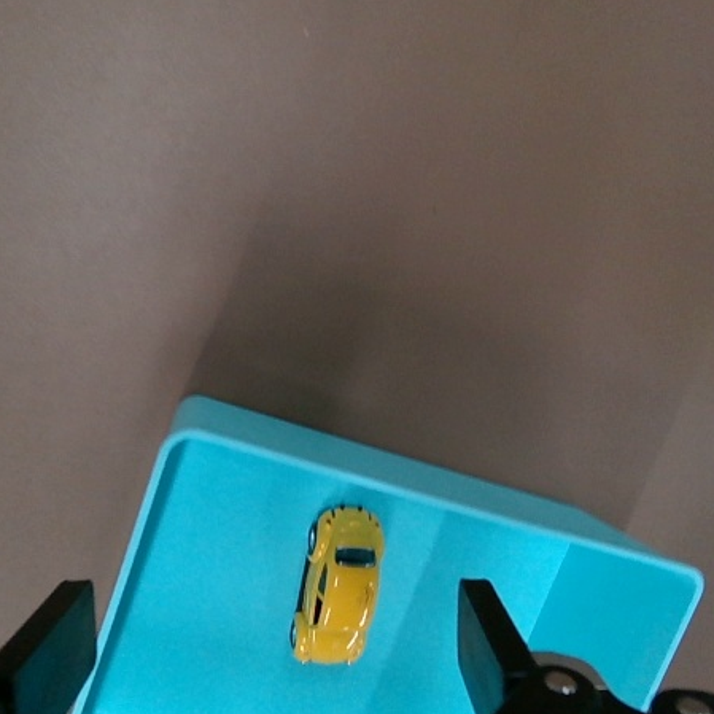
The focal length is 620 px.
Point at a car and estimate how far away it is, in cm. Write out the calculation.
Location: (337, 597)
Endpoints: (324, 661), (353, 508)
Size in pixels = sqrt((353 - 324)^2 + (661 - 508)^2) = 156 px
Physical size: about 9.8 cm
Depth = focal length * physical size / size in pixels = 620 * 9.8 / 156 = 38.9 cm
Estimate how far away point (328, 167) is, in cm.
35.5
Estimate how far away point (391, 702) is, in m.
0.434
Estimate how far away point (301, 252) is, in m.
0.361
